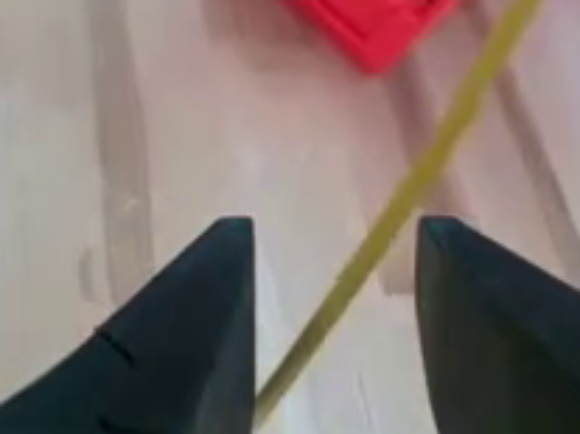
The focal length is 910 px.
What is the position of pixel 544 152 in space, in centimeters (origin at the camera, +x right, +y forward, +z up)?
(10.0, 35.8, 2.6)

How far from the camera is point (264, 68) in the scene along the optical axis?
332mm

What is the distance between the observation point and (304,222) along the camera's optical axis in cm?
30.2

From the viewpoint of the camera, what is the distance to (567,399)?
2.70 inches

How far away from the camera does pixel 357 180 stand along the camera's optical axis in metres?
0.319

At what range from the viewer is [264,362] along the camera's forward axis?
272mm

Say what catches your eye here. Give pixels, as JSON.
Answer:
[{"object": "cord", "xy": [483, 85]}]

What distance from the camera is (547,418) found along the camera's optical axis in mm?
72

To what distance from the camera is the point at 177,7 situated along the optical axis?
0.335 meters

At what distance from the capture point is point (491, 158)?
13.65 inches

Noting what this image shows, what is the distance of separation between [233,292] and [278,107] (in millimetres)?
246

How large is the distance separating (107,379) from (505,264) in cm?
4.2

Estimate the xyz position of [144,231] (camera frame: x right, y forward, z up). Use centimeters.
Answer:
(-4.5, 28.0, -0.4)

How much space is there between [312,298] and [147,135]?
7.6 cm

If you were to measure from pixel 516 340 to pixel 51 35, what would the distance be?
264 millimetres
